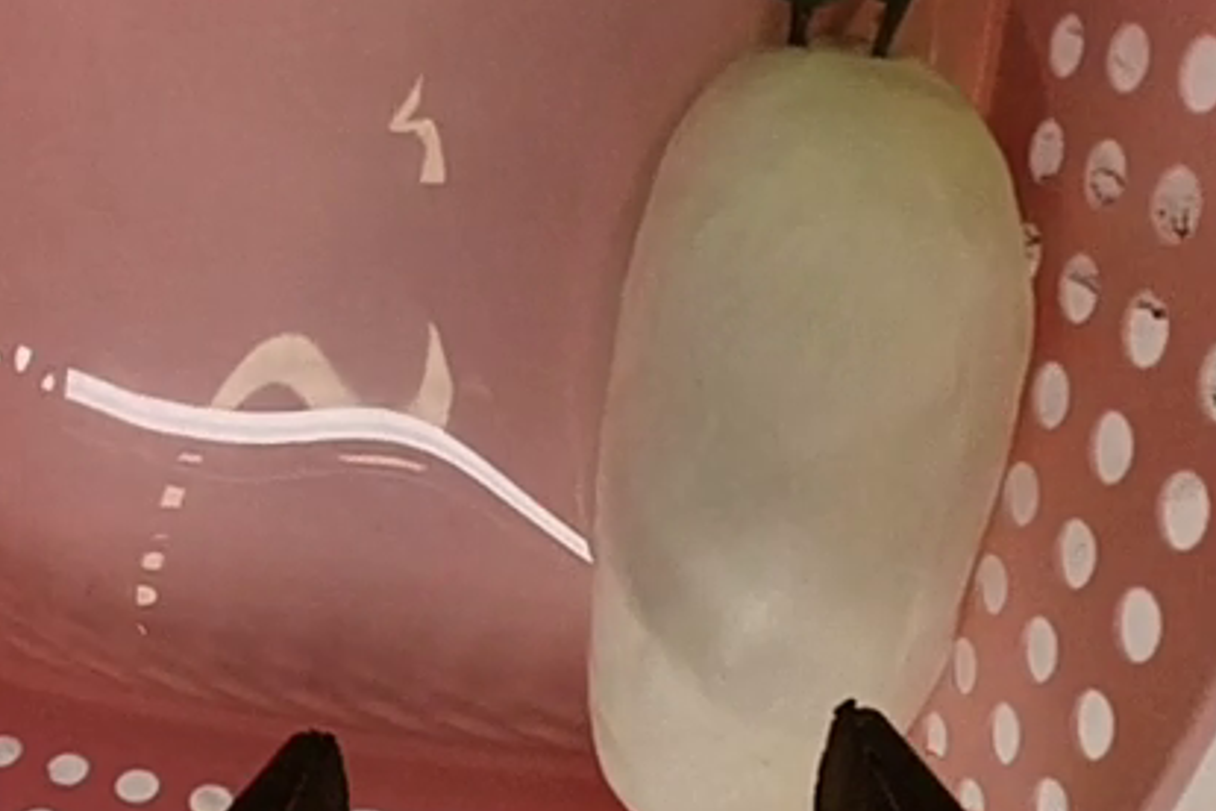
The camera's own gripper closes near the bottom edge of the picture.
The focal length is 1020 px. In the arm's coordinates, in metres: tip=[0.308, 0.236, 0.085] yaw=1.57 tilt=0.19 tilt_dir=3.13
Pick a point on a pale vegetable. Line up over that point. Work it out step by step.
Pale vegetable: at (812, 453)
Going straight down, the gripper lands at: (565, 468)
Error right in the image ≈ 0.027 m
Error up in the image ≈ 0.025 m
Image right, in the arm's axes = (cos(yaw), sin(yaw)) = (cos(1.57), sin(1.57)) = (0.001, 1.000)
Image up, in the arm's axes = (-sin(yaw), cos(yaw)) = (-1.000, 0.001)
Move = error right × image right + error up × image up = 0.027 × (0.001, 1.000) + 0.025 × (-1.000, 0.001) = (-0.025, 0.027) m
New position = tip + move = (0.308, 0.236) + (-0.025, 0.027) = (0.283, 0.263) m
Distance to move = √((-0.025)² + 0.027²) = 0.037 m
Lined up already (within 0.02 m)? 0.037 ≥ 0.02, so no
